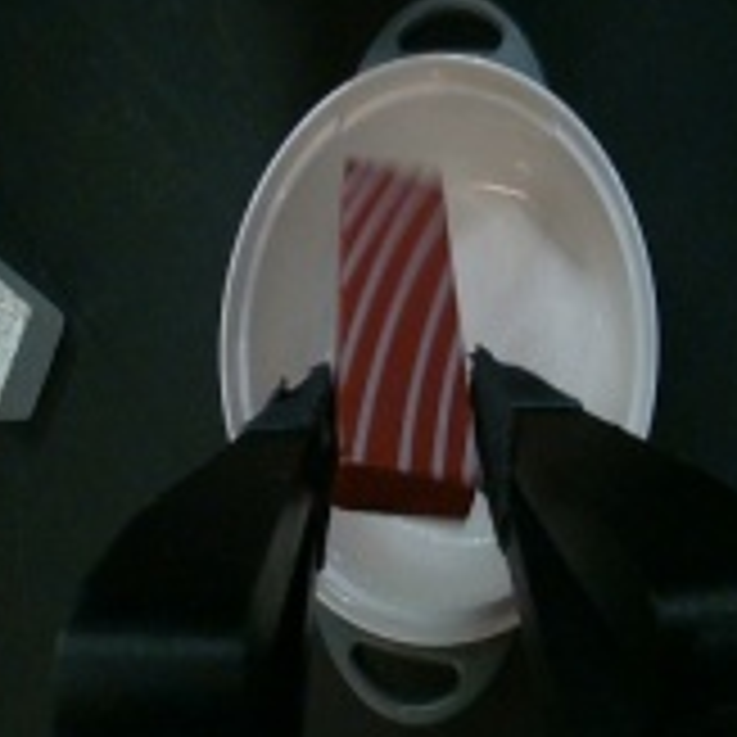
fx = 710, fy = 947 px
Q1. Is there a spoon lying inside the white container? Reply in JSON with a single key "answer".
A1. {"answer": "no"}

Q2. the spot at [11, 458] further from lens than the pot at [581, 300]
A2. Yep

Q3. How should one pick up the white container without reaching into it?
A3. Hold it by the grey loop handles at its two ends and keep it level as you lift.

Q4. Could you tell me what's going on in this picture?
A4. A dark two-fingered gripper is holding a red block with curved pale stripes, resembling a piece of salmon sashimi, above an oval white container with grey handles. The container sits on a dark surface. Part of a grey-edged object with a pale, speckled middle shows at the left edge.

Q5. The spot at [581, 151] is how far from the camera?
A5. 17.6 centimeters

